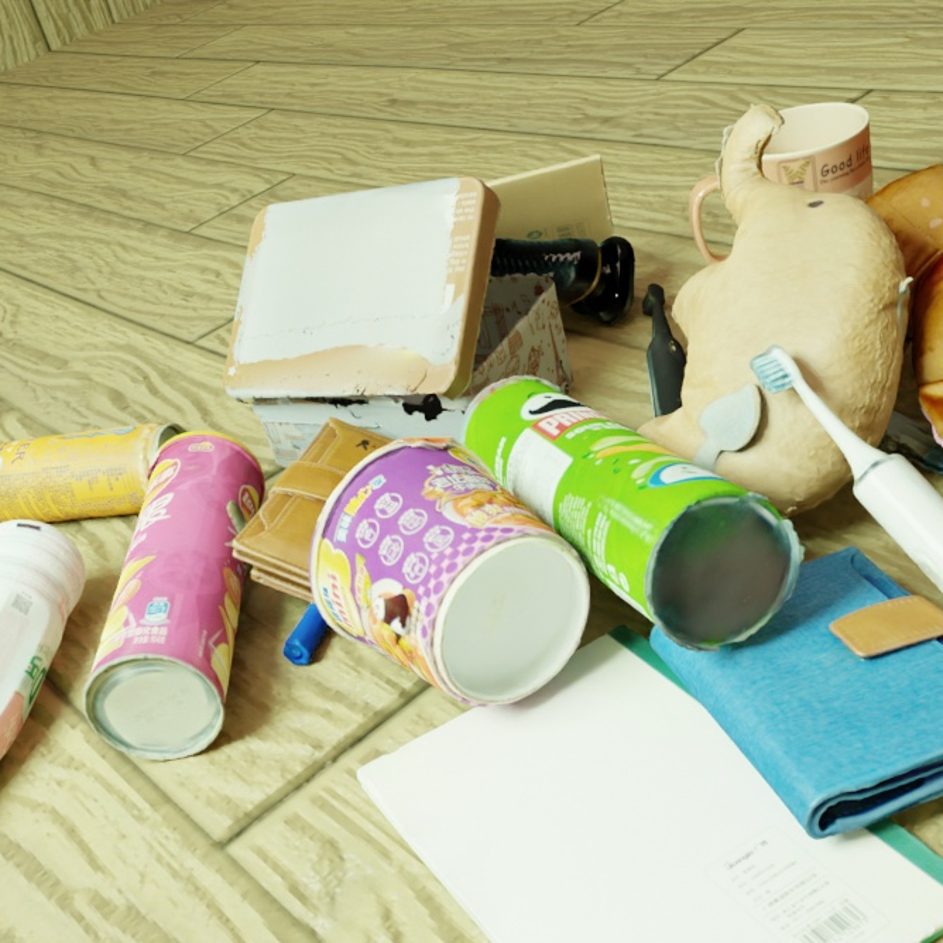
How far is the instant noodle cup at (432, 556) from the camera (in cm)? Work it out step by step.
Opposite edges: (333, 488), (568, 660)
True span parallel to the image plane ≈ 13.5 cm
Span in the image = √((568 - 333)² + (660 - 488)²) = 291 px
Focal length ≈ 1300 px
Distance from the camera = focal length · true span / span in the image = 1300 · 13.5 / 291 = 60.3 cm
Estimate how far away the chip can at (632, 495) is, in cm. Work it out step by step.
Opposite edges: (488, 387), (775, 615)
True span parallel to the image plane ≈ 17.8 cm
Span in the image = √((775 - 488)² + (615 - 387)²) = 367 px
Distance from the camera = focal length · true span / span in the image = 1300 · 17.8 / 367 = 63.1 cm
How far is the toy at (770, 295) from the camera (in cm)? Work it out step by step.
Opposite edges: (778, 112), (697, 463)
True span parallel to the image plane ≈ 18.3 cm
Span in the image = √((778 - 697)² + (463 - 112)²) = 360 px
Distance from the camera = focal length · true span / span in the image = 1300 · 18.3 / 360 = 66.1 cm
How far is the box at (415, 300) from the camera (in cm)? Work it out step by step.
Opposite edges: (238, 292), (607, 234)
True span parallel to the image plane ≈ 23.1 cm
Span in the image = √((607 - 238)² + (292 - 234)²) = 374 px
Distance from the camera = focal length · true span / span in the image = 1300 · 23.1 / 374 = 80.3 cm
